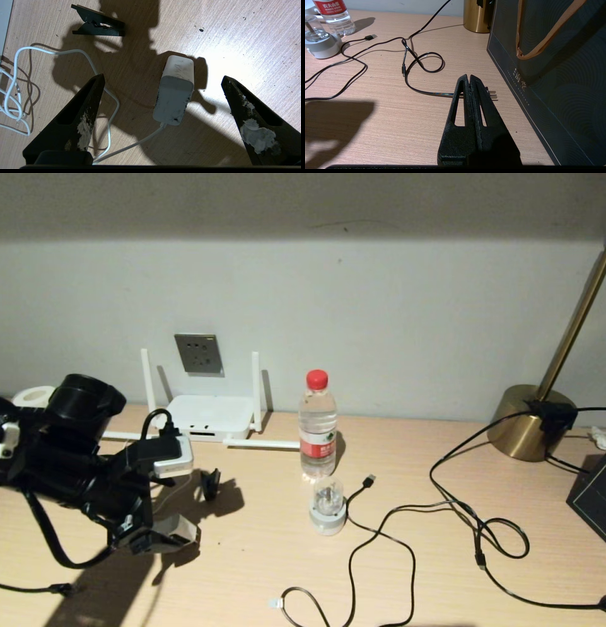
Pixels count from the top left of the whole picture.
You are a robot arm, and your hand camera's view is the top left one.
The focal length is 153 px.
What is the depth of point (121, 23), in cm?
19.0
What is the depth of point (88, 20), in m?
0.194
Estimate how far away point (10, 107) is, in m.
0.273
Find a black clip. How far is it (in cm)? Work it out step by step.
Position in the image: (98, 24)
Endpoints: (97, 35), (98, 11)
Size in the image = √((98 - 97)² + (35 - 11)²) = 24 px
Actual size ≈ 2.9 cm
Depth = focal length · actual size / size in the image = 153 · 2.9 / 24 = 18.5 cm
